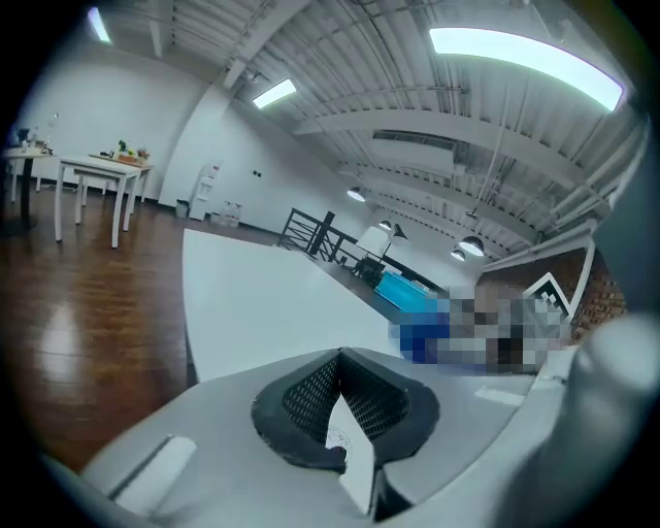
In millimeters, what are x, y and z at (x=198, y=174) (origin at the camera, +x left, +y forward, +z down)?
(2565, 2160, -1723)

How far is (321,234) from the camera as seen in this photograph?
3471 millimetres

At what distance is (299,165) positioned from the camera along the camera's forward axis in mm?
3612

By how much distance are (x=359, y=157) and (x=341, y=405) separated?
4.405 m

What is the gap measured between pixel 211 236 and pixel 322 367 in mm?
612

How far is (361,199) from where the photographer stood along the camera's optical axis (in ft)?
11.801

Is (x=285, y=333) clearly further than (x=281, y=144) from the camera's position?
No

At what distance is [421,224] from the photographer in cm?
462.8

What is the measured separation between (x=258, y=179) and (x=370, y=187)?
11.000ft

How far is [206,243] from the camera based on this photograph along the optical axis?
412 mm

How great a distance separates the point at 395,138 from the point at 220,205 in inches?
139.94

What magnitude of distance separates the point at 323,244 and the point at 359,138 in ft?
7.968

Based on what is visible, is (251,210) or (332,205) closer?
(251,210)

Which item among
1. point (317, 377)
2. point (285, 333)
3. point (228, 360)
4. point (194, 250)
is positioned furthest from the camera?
point (194, 250)

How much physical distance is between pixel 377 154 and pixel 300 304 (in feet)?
10.031

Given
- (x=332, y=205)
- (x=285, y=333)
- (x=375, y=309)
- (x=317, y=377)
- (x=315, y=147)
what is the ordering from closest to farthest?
(x=317, y=377) < (x=285, y=333) < (x=375, y=309) < (x=315, y=147) < (x=332, y=205)

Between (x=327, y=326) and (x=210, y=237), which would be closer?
(x=327, y=326)

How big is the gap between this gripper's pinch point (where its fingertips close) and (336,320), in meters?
0.317

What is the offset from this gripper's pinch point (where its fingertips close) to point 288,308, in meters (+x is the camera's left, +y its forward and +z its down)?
(0.114, 0.245, 0.052)

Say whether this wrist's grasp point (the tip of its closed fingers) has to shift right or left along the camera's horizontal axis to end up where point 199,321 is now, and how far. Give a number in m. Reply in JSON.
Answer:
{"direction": "left", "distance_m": 0.217}

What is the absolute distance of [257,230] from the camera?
3.729 meters

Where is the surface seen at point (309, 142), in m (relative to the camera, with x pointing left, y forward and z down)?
(0.584, 3.337, -3.114)

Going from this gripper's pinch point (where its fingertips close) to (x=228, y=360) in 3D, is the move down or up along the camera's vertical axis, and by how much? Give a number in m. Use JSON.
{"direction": "down", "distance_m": 0.077}

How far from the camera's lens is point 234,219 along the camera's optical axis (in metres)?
3.082

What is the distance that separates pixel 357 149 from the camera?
3075 millimetres

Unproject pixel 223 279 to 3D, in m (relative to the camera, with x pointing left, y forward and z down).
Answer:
(0.254, 0.315, 0.036)

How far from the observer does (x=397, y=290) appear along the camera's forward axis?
0.836m
